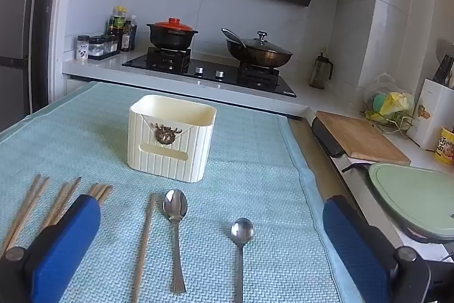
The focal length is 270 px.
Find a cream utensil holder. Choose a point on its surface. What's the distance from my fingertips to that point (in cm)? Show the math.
Where the fingertips would meet: at (212, 190), depth ≈ 12.9 cm
Cream utensil holder: at (171, 137), depth ≈ 49.0 cm
Ahead = object depth − fingertip depth = 49.0 − 12.9 = 36.1 cm
Right of the fingertips ≈ -7.2 cm
Down from the fingertips ≈ 0.4 cm
Total distance = √(ahead² + right² + down²) = √(36.1² + (-7.2)² + 0.4²) = 36.8 cm
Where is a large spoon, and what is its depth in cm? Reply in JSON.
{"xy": [175, 234], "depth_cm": 38.3}
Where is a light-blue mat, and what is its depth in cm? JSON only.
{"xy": [259, 172], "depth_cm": 60.7}
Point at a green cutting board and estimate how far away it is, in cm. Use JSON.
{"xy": [430, 199], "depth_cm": 42.6}
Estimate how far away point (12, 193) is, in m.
0.367
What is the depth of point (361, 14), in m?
1.038
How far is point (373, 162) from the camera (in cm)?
57.7
